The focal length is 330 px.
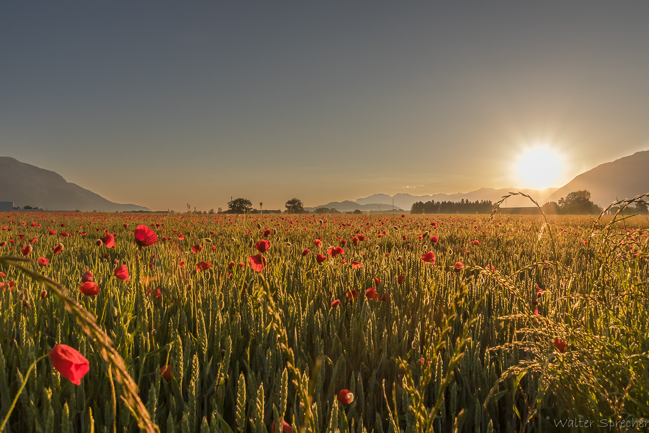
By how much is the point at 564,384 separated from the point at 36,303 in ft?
9.37

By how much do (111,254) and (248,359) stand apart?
3.70 meters

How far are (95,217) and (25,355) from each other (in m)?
13.7

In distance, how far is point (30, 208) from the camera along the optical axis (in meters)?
52.8

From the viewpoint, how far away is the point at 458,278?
10.0 ft

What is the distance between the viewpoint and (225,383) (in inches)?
58.5

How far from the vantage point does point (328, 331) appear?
1.96 m

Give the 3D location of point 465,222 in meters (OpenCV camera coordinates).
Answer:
(4.36, 0.19, 10.11)

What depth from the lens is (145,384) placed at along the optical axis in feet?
4.98

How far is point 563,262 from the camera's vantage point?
3.85 m

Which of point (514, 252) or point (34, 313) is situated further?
point (514, 252)

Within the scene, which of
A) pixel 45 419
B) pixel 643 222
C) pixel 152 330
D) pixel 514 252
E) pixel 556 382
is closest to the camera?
pixel 45 419

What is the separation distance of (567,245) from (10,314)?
21.2 feet

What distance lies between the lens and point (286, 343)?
56cm

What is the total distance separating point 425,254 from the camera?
114 inches

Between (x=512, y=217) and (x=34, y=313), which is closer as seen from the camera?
(x=34, y=313)

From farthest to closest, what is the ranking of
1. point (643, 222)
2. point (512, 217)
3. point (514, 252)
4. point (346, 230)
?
point (512, 217)
point (643, 222)
point (346, 230)
point (514, 252)

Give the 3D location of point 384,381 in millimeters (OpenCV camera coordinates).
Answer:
(246, 680, 1346)

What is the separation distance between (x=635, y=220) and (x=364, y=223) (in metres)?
12.3

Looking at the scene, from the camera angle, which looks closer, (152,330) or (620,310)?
(620,310)

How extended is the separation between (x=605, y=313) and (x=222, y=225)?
7564mm

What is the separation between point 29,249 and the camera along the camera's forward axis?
2.66 meters

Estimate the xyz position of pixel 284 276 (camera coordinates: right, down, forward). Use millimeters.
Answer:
(-360, 537, 2922)
